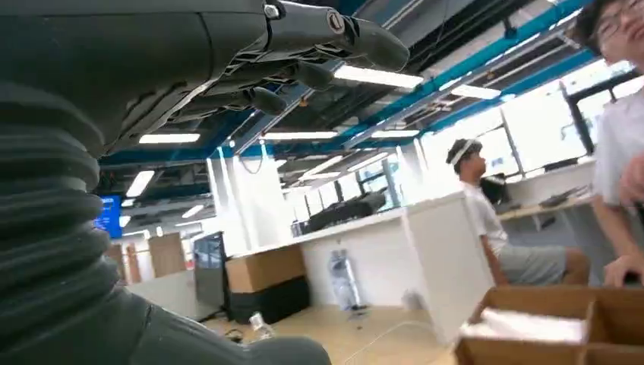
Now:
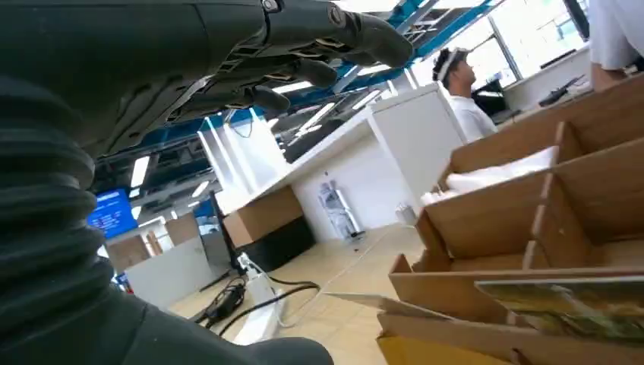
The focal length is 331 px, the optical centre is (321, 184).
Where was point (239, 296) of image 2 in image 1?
hidden
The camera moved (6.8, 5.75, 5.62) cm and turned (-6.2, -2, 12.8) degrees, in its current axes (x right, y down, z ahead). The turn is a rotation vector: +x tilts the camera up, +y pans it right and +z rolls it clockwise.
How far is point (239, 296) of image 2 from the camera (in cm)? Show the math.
Match in image 1: hidden, so can't triangulate
Depth ≈ 54.2 cm
